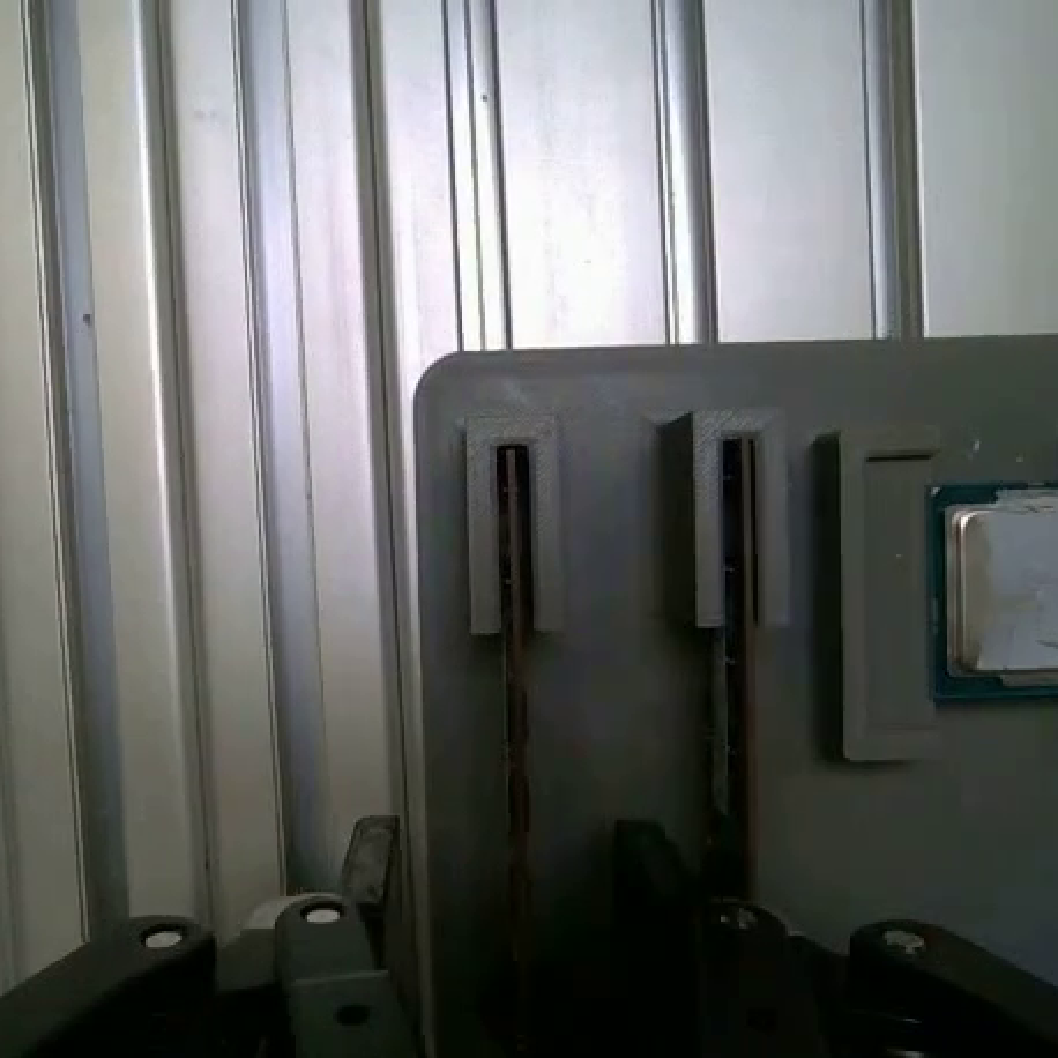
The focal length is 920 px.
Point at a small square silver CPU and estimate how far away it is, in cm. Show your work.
Pixel: (1040, 590)
Edges: (1040, 488), (1040, 684)
Span in the image = 684 − 488 = 196 px
Physical span ≈ 3.4 cm
Depth = focal length × physical span ÷ span in the image = 920 × 3.4 ÷ 196 = 16.0 cm
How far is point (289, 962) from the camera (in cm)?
10.0
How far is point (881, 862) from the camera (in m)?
0.17
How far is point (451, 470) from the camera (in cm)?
16.6
